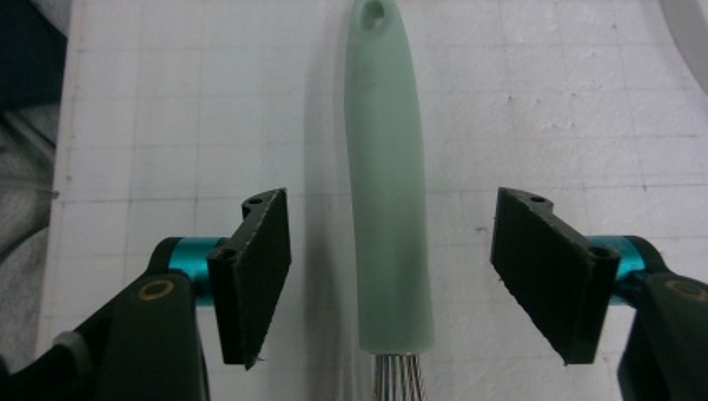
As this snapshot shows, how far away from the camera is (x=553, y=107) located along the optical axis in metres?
0.14

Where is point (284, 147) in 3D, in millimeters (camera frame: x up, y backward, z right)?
(19, -134, -25)

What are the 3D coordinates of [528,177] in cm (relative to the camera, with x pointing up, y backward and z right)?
(0.8, -13.5, 6.5)

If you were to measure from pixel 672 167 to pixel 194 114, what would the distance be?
0.598 feet

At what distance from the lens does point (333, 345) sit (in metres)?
0.12

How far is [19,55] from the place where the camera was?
230mm

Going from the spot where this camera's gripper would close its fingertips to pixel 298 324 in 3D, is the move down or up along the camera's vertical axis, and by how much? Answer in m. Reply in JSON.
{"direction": "down", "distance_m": 0.036}

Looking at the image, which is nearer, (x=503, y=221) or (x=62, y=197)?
(x=503, y=221)

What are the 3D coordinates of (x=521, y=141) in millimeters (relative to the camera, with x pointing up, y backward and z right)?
(22, -138, 64)

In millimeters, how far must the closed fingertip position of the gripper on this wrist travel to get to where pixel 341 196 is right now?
25

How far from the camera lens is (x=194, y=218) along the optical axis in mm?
129

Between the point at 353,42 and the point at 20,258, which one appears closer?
the point at 353,42

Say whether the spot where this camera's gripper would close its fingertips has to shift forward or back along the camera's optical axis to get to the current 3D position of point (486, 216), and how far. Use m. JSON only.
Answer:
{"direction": "forward", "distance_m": 0.020}

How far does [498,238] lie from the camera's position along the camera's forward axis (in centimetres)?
9.9

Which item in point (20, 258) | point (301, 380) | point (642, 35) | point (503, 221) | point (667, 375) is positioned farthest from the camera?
point (20, 258)

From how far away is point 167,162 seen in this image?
13.2 cm

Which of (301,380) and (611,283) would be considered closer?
(611,283)

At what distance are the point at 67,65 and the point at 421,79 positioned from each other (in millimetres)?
135

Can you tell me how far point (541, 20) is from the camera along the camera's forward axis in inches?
5.78

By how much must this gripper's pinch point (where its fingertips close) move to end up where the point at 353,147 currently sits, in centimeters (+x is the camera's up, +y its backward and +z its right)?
(2.3, -0.5, -0.9)

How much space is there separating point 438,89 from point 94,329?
0.13 m

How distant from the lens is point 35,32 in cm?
23.9

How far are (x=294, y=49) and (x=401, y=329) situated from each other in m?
0.11

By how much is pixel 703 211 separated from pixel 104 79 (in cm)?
23.1

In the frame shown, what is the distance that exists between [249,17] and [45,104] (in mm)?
202

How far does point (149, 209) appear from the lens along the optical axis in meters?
0.13

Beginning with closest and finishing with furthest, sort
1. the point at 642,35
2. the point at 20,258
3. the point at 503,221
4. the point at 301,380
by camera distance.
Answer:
the point at 503,221 < the point at 301,380 < the point at 642,35 < the point at 20,258
